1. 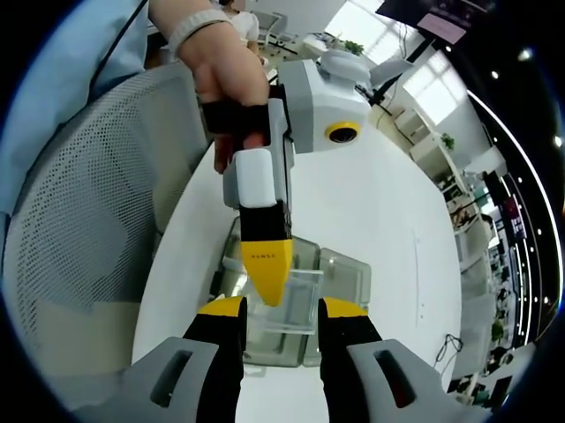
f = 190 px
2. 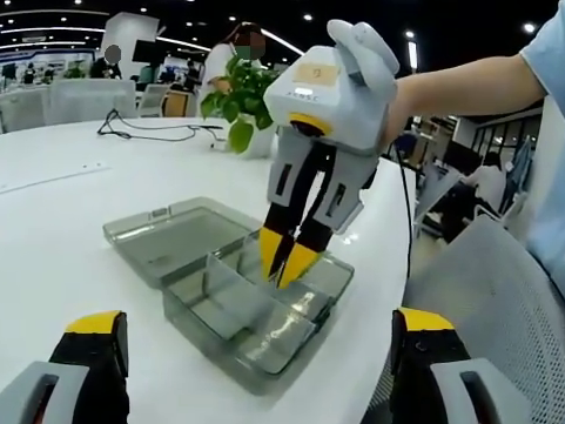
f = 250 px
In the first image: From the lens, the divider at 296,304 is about 22.8 centimetres away.
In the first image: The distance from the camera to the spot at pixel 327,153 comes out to 41.0 centimetres.
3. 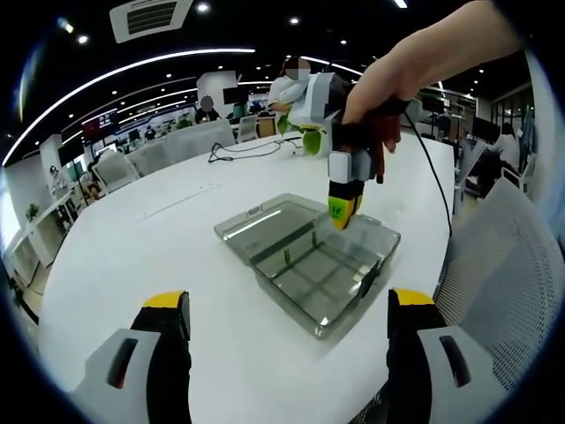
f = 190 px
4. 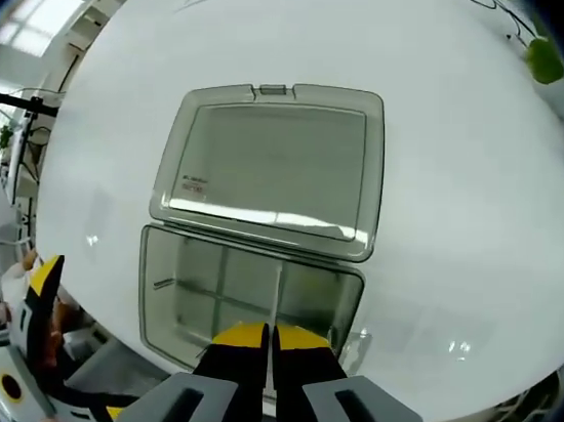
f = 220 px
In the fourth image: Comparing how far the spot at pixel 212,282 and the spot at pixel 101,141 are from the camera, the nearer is the spot at pixel 212,282.
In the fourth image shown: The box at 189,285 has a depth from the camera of 18.0 centimetres.
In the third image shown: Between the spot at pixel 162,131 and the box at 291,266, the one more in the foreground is the box at 291,266.
